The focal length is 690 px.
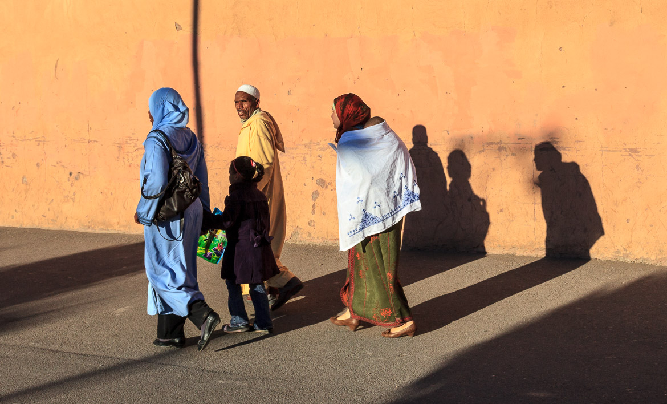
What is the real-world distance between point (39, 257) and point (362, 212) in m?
4.74

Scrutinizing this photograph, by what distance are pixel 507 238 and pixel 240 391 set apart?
417 centimetres

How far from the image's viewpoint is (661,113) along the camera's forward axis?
6.60 meters

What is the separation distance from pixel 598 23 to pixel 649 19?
450mm

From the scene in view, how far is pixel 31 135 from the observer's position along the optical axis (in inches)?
378

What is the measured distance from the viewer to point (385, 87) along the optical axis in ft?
25.1

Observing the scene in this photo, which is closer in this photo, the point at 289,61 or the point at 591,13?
the point at 591,13

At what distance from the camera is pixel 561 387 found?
394 centimetres

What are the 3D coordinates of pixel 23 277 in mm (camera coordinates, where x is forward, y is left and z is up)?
(7004, 3140, -758)

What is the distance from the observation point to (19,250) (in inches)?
327

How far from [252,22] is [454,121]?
2.73 meters

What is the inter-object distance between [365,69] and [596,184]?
9.01ft

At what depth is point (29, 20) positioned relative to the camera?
30.9ft

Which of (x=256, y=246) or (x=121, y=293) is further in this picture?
(x=121, y=293)

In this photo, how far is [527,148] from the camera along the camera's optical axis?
7164 mm

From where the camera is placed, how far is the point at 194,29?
8.60 meters

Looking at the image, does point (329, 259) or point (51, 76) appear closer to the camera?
point (329, 259)

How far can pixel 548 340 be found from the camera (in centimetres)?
479

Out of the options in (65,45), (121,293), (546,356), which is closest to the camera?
(546,356)

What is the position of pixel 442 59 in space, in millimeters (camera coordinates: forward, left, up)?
(7391, -1165, 1524)

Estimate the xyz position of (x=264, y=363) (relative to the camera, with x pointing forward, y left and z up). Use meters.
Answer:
(4.46, 0.45, -1.04)

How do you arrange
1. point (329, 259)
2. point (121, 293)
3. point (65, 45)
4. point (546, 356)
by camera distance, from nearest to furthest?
point (546, 356) < point (121, 293) < point (329, 259) < point (65, 45)

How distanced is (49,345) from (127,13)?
5337 mm
